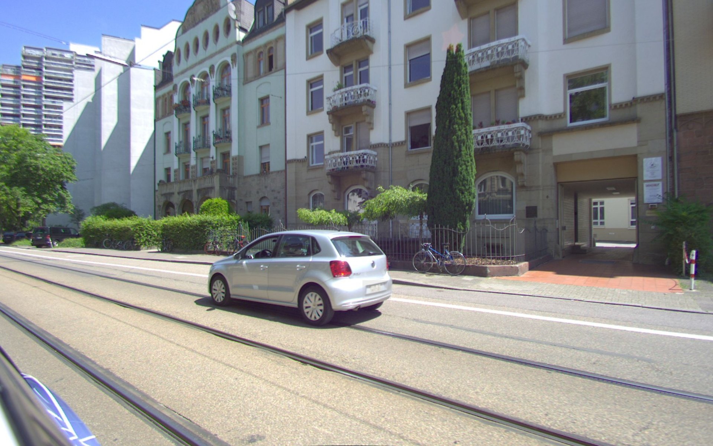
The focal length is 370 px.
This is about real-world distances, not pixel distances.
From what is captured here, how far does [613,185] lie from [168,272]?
19322 millimetres

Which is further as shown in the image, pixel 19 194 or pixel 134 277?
pixel 19 194

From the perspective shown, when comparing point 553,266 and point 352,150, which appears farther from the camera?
point 352,150

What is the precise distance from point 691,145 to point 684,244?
14.7ft

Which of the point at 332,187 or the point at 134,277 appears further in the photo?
the point at 332,187

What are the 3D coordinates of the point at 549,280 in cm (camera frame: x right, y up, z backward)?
(533, -154, -993)

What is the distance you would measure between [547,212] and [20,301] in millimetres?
16693

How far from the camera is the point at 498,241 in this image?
1593 centimetres

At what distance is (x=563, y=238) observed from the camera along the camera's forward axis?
16.0m

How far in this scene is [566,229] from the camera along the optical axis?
1617cm

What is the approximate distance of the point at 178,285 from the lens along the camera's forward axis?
33.0 feet

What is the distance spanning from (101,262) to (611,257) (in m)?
24.0

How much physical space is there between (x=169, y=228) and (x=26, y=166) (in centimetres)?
2985

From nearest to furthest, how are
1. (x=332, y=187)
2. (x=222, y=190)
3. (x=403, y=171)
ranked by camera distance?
(x=403, y=171) → (x=332, y=187) → (x=222, y=190)

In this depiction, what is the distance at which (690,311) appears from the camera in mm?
6936

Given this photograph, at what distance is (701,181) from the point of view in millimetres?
12358

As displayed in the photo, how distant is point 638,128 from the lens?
13215mm

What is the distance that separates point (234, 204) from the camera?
27.8m

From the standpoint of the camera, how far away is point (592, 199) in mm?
24850

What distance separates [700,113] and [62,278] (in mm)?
21405

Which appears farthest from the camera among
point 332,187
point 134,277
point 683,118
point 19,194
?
point 19,194

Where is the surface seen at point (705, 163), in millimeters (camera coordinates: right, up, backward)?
(11773, 1886, -12315)

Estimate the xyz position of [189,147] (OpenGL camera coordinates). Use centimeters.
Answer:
(-1416, 631, -3256)
